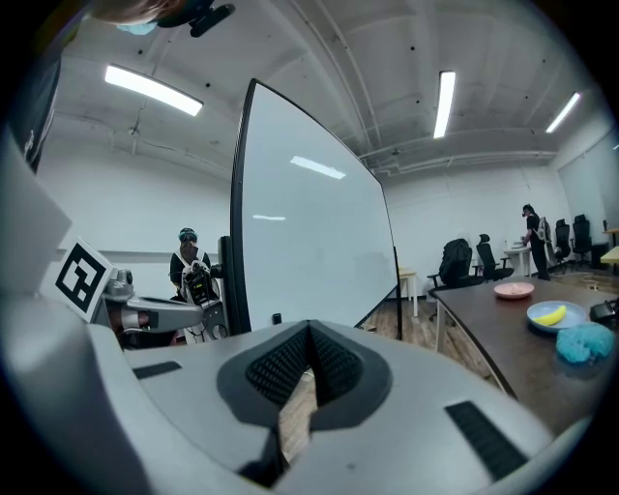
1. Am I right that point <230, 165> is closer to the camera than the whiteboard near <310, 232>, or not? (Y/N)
N
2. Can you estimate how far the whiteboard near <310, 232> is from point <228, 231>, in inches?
approximately 118 in
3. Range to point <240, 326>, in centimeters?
approximately 22 cm
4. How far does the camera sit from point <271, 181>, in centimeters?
approximately 33 cm
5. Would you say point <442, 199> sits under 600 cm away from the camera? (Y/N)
Y
